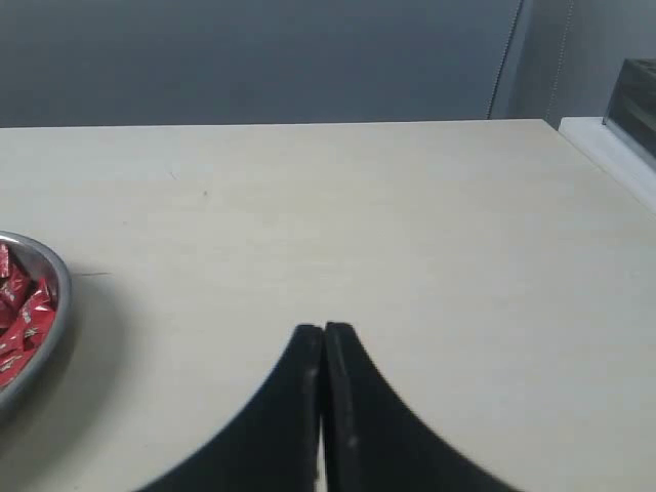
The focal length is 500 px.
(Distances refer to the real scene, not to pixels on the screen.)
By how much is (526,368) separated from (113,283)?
1.033 feet

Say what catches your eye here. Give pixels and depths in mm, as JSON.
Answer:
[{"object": "steel bowl", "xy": [58, 296], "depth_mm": 339}]

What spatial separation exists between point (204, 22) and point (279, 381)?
2.655 feet

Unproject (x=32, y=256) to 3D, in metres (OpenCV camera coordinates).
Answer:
(-0.221, 0.024, 0.384)

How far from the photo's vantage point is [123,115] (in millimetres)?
859

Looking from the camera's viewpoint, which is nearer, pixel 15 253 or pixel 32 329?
pixel 32 329

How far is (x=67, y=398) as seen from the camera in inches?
12.50

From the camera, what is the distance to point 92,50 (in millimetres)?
792

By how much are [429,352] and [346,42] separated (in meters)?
0.642

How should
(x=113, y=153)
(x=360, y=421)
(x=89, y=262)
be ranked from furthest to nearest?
(x=113, y=153) → (x=89, y=262) → (x=360, y=421)

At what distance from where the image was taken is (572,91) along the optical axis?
0.925 m

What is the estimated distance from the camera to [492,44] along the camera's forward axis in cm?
91.1

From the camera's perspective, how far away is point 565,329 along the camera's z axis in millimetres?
372

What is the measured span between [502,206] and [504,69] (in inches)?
21.11

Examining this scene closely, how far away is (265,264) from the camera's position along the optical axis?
42.7cm

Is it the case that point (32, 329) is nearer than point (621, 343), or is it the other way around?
point (32, 329)

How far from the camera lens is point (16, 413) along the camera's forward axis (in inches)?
12.12

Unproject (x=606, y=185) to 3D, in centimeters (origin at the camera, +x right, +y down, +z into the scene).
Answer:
(29.9, -4.2, 54.5)
